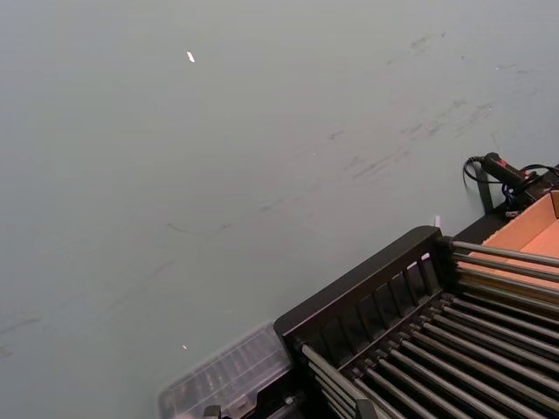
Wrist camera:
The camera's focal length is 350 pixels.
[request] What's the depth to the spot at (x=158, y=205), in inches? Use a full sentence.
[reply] The spot at (x=158, y=205) appears at a camera distance of 14.8 inches.
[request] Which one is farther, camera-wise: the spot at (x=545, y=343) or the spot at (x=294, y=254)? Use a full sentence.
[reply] Measured from the camera, the farther of the spot at (x=545, y=343) and the spot at (x=294, y=254) is the spot at (x=294, y=254).
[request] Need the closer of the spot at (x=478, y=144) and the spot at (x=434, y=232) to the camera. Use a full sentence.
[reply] In the comparison between the spot at (x=478, y=144) and the spot at (x=434, y=232), the closer to the camera is the spot at (x=434, y=232).
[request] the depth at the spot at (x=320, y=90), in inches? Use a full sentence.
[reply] The spot at (x=320, y=90) has a depth from the camera of 16.4 inches.
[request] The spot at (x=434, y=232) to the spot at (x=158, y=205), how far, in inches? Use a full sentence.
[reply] Between the spot at (x=434, y=232) and the spot at (x=158, y=205), the distance is 12.3 inches.
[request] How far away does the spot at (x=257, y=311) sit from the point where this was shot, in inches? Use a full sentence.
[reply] The spot at (x=257, y=311) is at a depth of 17.5 inches.
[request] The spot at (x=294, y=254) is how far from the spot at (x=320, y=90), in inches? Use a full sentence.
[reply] The straight-line distance between the spot at (x=320, y=90) and the spot at (x=294, y=254) is 8.1 inches.
